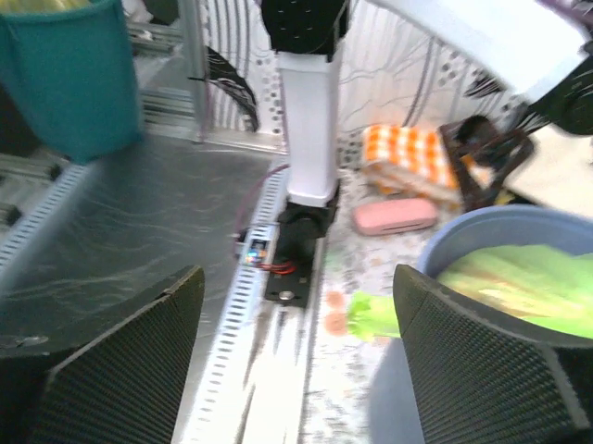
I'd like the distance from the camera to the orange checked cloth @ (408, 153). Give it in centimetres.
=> 69.8 cm from the camera.
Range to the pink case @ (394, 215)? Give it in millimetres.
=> Roughly 651 mm.
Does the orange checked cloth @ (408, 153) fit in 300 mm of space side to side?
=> yes
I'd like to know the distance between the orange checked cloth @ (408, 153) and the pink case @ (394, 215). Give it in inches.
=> It comes to 5.5 in.
